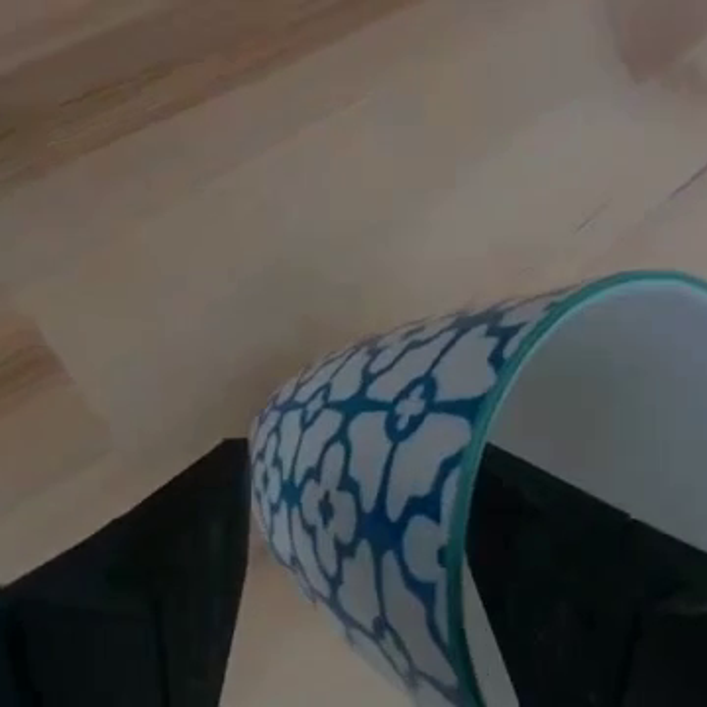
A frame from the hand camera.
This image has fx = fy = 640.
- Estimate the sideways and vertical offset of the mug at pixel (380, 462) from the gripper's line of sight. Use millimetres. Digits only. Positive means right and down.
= [2, -8]
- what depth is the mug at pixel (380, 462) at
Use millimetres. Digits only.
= 95
